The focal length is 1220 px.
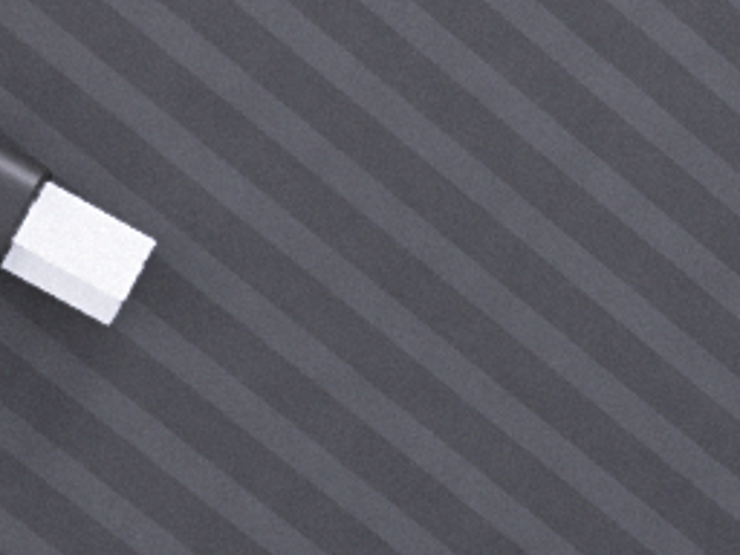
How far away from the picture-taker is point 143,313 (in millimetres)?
154

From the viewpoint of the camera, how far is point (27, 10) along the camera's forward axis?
15.2 centimetres

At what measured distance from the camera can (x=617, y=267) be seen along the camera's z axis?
0.169m

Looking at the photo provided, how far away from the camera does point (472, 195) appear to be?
0.165 meters

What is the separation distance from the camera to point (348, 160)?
0.161 meters

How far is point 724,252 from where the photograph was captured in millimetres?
173

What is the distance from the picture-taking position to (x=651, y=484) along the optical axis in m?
0.170

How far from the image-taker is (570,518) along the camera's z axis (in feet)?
0.549
